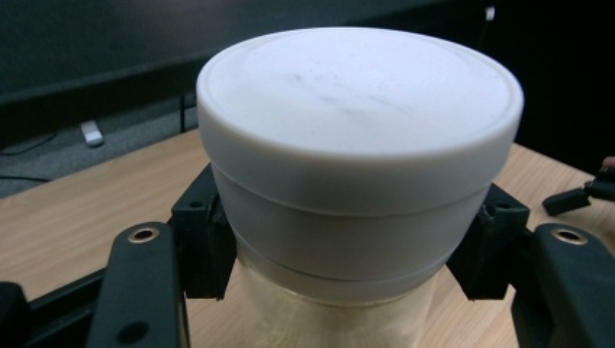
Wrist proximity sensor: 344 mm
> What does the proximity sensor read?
344 mm
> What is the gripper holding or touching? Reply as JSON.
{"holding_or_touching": "clear container with a white lid"}
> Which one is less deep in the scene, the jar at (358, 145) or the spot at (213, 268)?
the jar at (358, 145)
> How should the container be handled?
Keep it upright and grip gently.
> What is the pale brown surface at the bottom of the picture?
It is a wooden tabletop.
